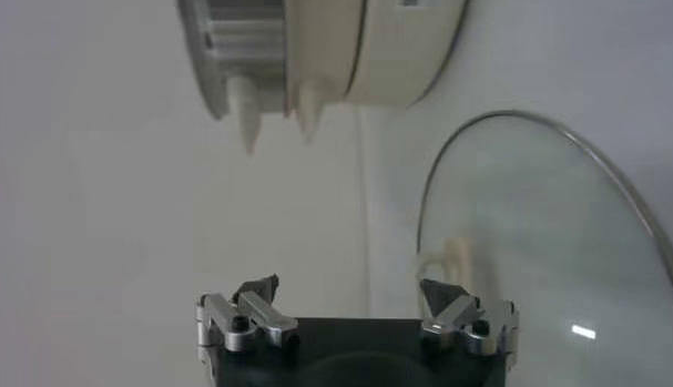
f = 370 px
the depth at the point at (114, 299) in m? 0.617 metres
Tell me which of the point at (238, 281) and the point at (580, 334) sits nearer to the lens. the point at (580, 334)
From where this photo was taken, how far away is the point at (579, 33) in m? 0.205 metres
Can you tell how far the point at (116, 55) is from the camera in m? 0.611 metres
